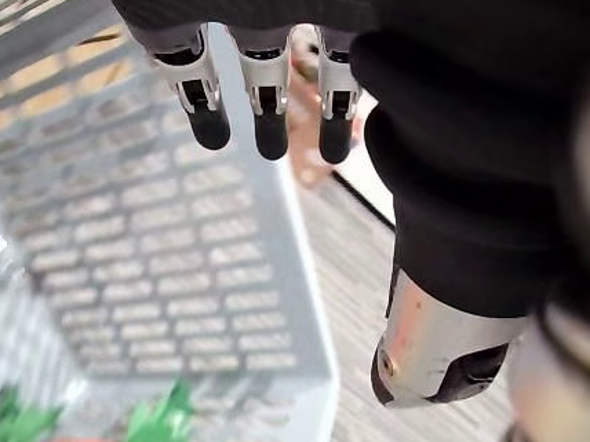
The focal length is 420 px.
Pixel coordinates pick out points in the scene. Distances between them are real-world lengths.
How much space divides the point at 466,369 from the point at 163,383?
10.22 inches

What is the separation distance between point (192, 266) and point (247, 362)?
81 mm

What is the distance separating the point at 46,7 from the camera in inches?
7.86

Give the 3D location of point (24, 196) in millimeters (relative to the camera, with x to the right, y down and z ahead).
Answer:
(-178, -15, 288)

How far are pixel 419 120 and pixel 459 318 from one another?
0.05 m

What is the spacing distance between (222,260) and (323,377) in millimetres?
106

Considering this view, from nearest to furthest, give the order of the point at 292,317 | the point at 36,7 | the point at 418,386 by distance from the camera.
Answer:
the point at 418,386
the point at 36,7
the point at 292,317

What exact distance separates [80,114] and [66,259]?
10.6 centimetres

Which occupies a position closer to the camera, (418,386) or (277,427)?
(418,386)

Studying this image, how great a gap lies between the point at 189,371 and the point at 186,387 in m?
0.01

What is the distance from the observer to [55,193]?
0.923 feet

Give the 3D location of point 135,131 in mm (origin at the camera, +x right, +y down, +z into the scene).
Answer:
(-92, -51, 253)

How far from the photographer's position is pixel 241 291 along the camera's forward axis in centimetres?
27.8

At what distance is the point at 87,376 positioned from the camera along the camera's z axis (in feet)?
1.04

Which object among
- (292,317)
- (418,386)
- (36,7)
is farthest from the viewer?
(292,317)

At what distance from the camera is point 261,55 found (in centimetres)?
14.7

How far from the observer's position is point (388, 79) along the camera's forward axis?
6.3 centimetres

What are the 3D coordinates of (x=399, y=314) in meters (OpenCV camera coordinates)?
(0.026, 0.023, 0.100)

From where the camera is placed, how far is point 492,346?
90 millimetres

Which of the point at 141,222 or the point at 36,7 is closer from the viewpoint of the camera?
the point at 36,7

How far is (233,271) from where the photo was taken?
0.27 meters

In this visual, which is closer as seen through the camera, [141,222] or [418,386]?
[418,386]

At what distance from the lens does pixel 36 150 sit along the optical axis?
0.27 meters
